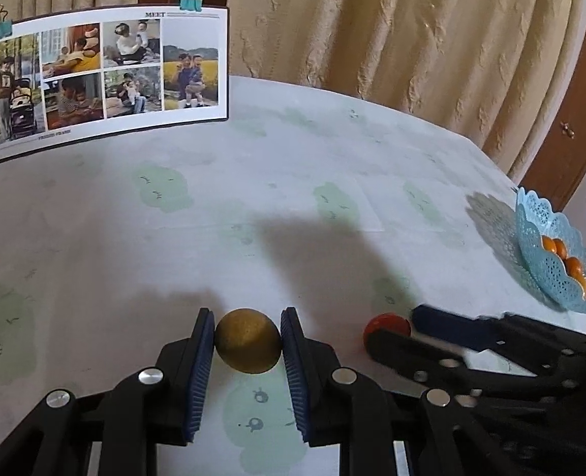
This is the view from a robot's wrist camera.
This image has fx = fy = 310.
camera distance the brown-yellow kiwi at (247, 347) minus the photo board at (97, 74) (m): -0.125
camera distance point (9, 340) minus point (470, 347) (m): -0.046
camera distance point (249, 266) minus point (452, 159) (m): -0.281
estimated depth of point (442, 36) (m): 0.581
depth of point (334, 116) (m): 0.453
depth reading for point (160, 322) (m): 0.158
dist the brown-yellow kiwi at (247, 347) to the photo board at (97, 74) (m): 0.299
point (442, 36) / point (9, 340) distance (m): 0.893
